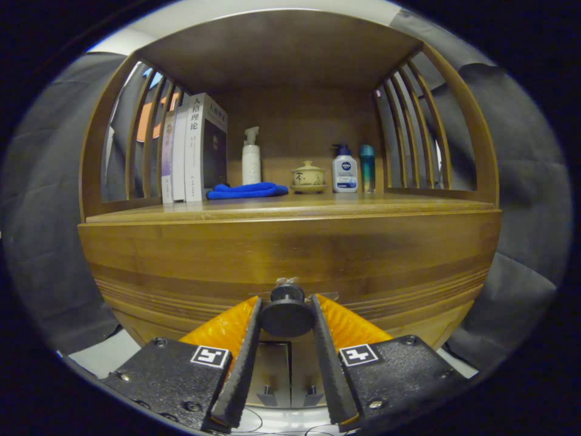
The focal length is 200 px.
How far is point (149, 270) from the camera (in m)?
0.147
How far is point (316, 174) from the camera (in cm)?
40.9
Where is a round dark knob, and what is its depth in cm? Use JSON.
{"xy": [287, 312], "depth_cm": 11.0}
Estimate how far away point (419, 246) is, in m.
0.135
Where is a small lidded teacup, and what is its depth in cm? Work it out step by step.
Pixel: (308, 177)
Edges: (292, 177), (324, 177)
Apparent size = 324 - 292 = 32 px
Actual size ≈ 6.9 cm
Distance from the camera = focal length × actual size / apparent size = 200 × 6.9 / 32 = 43.1 cm
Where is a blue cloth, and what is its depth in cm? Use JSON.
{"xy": [248, 191], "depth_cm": 34.9}
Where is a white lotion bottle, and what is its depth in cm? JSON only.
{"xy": [345, 171], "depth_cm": 43.5}
